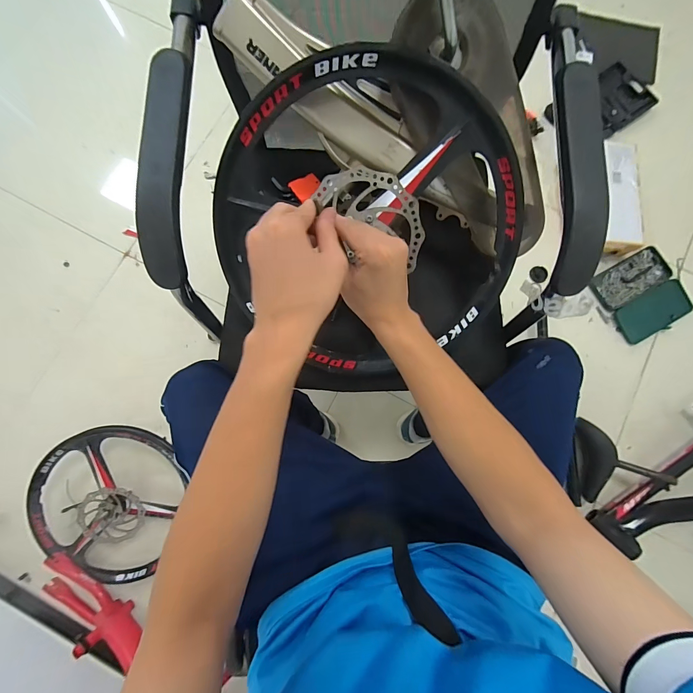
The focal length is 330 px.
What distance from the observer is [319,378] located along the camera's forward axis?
56.6cm

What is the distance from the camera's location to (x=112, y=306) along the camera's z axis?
3.438 ft

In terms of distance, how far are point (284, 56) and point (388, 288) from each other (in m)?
0.35

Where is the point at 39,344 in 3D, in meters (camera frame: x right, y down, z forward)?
(-0.948, -0.007, 1.012)

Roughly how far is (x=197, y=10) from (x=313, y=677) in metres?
0.72

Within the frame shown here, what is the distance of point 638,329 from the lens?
1013 millimetres

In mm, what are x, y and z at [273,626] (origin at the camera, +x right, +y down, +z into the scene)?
(-88, 336, 393)

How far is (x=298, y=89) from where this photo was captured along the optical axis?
0.41 metres

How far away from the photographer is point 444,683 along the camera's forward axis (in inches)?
9.36

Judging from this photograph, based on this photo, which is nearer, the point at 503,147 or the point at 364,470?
the point at 503,147

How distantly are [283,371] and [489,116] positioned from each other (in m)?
0.38

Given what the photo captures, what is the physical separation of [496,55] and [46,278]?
126.9 centimetres

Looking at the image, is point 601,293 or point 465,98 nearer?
point 465,98

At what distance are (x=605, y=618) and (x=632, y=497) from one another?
0.93 m

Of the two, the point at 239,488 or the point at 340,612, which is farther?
the point at 340,612

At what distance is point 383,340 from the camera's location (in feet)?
1.13

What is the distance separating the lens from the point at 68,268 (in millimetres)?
1033

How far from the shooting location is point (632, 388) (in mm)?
1001

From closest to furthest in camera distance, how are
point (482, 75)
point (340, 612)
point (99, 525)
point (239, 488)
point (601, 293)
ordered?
point (239, 488)
point (340, 612)
point (482, 75)
point (99, 525)
point (601, 293)

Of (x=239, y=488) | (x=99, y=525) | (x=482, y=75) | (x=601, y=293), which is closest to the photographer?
(x=239, y=488)

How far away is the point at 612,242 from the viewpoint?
1.01m

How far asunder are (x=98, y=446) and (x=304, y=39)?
3.232ft

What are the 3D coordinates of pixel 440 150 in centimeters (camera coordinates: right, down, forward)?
(11.7, -24.3, 40.7)
